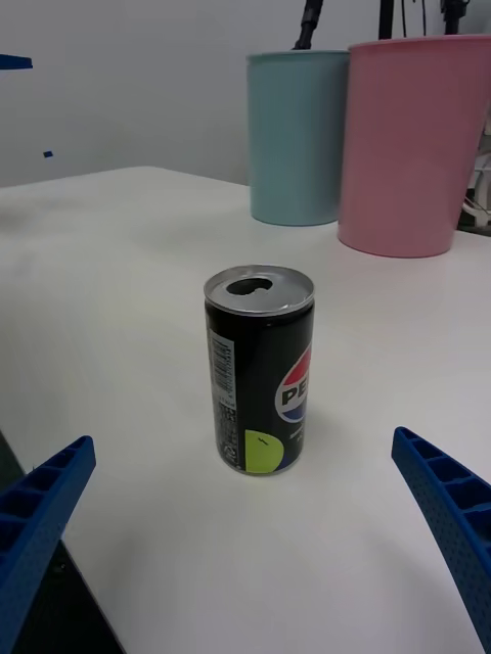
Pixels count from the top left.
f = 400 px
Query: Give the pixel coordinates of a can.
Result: (261, 368)
